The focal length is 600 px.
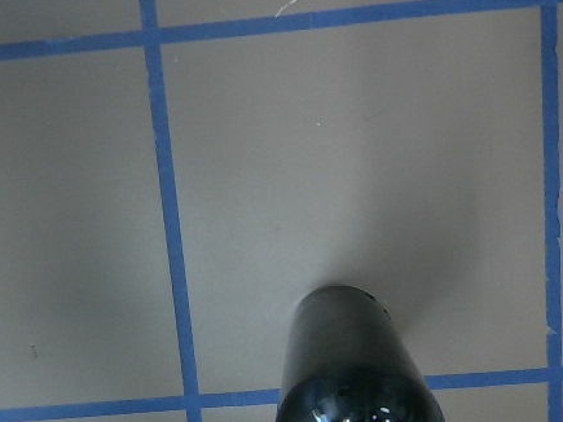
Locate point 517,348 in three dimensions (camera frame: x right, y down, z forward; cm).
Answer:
(15.4, 9.0, 38.5)

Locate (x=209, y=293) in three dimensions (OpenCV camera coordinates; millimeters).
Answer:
(-47, 54, 391)

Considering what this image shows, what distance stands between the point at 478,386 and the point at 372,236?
123mm

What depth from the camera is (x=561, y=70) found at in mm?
362

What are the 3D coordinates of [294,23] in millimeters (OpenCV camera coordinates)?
(8, -114, 368)

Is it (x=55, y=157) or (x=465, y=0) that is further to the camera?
(x=55, y=157)

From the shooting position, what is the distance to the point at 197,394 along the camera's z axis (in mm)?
400

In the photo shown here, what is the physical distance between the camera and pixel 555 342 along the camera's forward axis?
0.383 meters

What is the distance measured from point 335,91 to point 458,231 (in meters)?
0.117

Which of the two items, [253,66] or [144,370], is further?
[144,370]

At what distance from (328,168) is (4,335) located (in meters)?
0.243

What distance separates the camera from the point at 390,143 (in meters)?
0.373

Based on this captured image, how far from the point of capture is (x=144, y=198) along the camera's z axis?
0.386 meters

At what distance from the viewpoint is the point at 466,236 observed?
37.8 centimetres

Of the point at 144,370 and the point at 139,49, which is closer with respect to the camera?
the point at 139,49

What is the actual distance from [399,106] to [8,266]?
0.273m

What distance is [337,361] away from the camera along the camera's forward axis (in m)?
0.254

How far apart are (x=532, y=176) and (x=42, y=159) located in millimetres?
310

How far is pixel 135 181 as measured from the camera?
1.263 ft

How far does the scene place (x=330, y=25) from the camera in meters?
0.366

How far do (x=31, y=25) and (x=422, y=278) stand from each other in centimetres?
29.2
